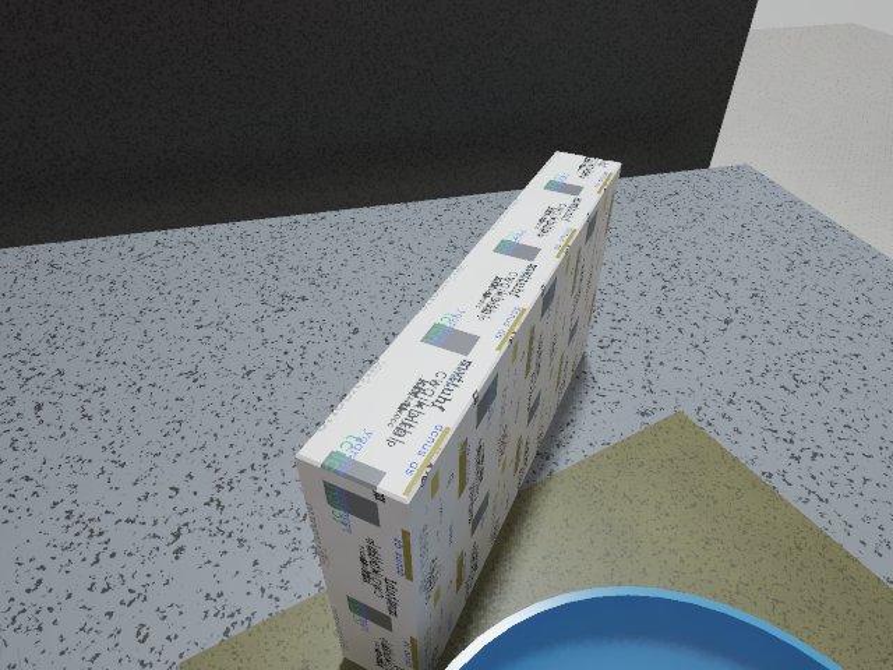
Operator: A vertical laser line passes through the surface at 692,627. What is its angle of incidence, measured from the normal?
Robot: 67 deg.
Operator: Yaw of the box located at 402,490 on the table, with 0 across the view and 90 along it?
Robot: 64 deg.
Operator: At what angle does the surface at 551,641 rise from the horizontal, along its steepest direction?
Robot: 57 deg.
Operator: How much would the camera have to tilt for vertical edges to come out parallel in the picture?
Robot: 39 deg.
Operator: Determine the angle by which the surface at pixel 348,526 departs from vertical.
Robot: 0 deg.
